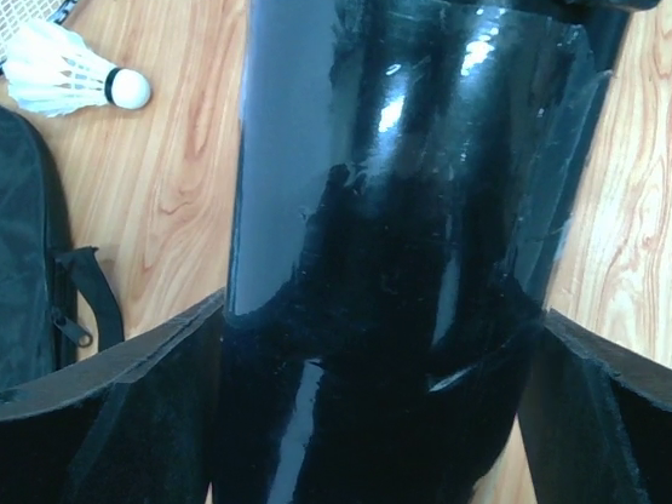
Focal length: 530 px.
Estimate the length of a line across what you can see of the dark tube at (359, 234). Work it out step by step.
Real size ≈ 5.4 cm
Edges: (235, 225), (555, 249)
Apparent size = √((555 − 235)² + (249 − 225)²) = 321 px
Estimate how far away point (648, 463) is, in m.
0.076
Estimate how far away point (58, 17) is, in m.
0.406
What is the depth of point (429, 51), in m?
0.069
